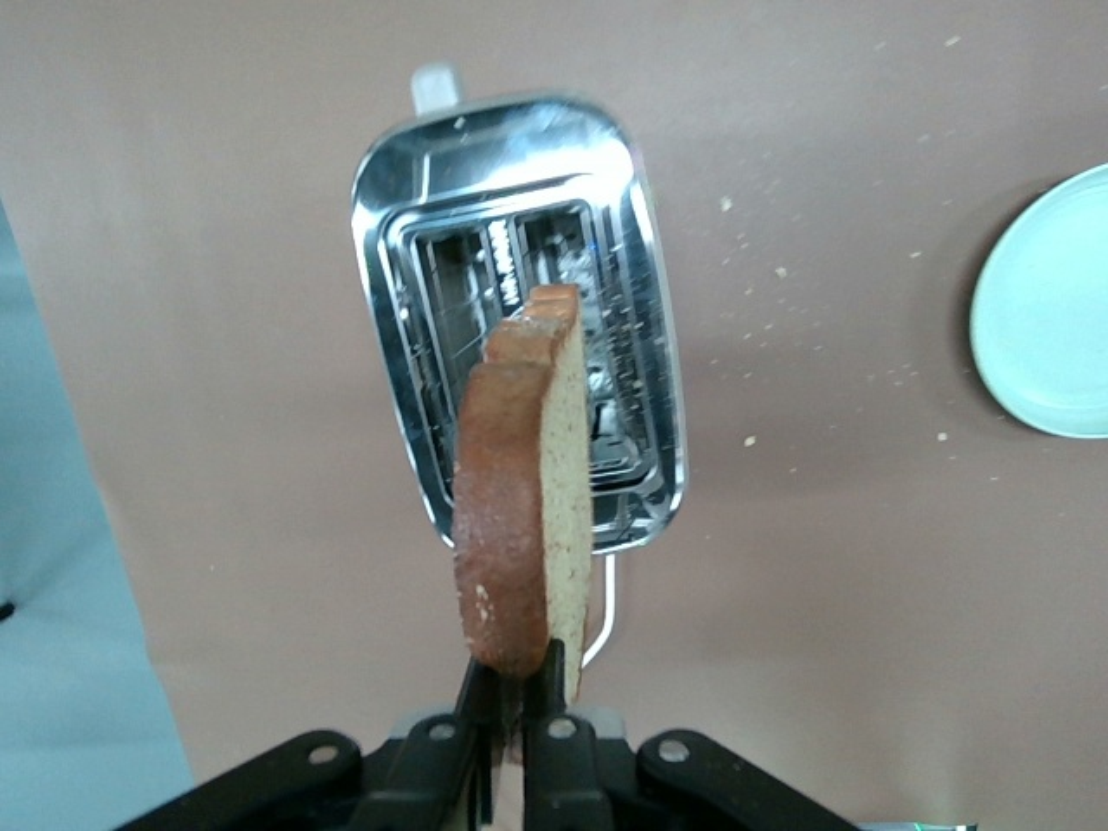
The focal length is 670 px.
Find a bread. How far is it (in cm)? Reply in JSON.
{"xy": [521, 471], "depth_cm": 13.1}
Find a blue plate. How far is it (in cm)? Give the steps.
Pixel: (1041, 298)
Endpoints: (1038, 199), (1038, 428)
Apparent size = 428 - 199 = 229 px
Physical size ~ 16.5 cm
Depth = focal length * physical size / apparent size = 670 * 16.5 / 229 = 48.3 cm
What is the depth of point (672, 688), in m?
0.61
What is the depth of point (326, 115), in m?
0.49
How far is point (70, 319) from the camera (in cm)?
54.7
